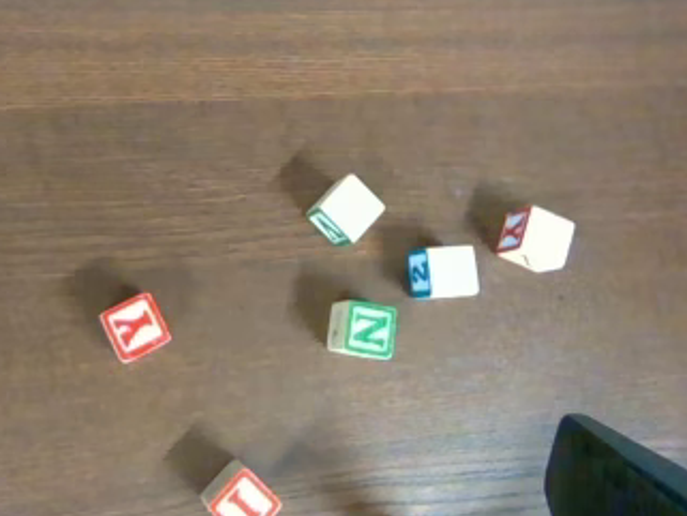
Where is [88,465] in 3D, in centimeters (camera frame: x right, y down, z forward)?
(-14.4, 11.8, 38.2)

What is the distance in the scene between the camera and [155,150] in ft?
1.37

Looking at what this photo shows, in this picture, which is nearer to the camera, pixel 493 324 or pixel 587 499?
pixel 587 499

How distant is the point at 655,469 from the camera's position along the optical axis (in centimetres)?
8.7

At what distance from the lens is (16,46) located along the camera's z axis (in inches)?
15.58

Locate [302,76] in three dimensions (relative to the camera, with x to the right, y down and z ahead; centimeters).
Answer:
(-2.8, -12.1, 45.8)

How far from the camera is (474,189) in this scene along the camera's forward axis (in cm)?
48.8

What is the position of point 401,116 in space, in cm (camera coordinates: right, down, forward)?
(3.7, -9.5, 47.8)

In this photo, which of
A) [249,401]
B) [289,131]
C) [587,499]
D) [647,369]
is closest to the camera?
[587,499]

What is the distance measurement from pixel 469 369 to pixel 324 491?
4.78 inches

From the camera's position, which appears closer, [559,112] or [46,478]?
[46,478]

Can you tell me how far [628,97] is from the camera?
543 millimetres

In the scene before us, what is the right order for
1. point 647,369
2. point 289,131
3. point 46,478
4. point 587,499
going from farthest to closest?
point 647,369 → point 289,131 → point 46,478 → point 587,499

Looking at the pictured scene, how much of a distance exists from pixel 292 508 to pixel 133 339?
0.463 feet

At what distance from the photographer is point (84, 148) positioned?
0.40 metres

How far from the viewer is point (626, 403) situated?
0.51m

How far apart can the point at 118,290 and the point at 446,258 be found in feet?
0.65

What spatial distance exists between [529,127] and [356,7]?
147mm

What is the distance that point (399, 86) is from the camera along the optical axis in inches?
18.90

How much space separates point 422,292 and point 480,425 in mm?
94

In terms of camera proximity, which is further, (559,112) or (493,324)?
(559,112)

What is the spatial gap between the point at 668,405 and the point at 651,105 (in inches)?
8.37

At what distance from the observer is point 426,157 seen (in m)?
0.48
